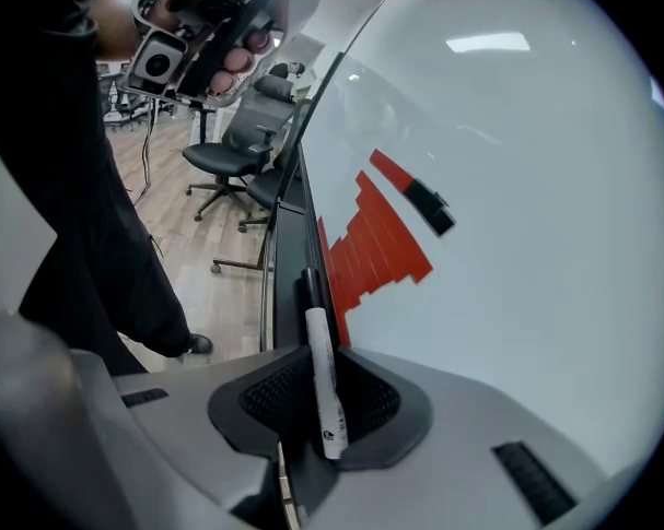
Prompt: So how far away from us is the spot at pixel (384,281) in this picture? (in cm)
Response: Roughly 9.9 cm.

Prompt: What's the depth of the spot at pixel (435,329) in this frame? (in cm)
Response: Roughly 6.7 cm.

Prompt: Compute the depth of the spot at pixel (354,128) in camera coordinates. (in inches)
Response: Roughly 6.5 in.

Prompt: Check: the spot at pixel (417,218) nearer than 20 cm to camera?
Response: Yep.

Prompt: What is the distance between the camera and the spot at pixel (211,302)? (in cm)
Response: Roughly 77.0 cm.

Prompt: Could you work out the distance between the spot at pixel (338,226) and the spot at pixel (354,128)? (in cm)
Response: Roughly 12.9 cm.

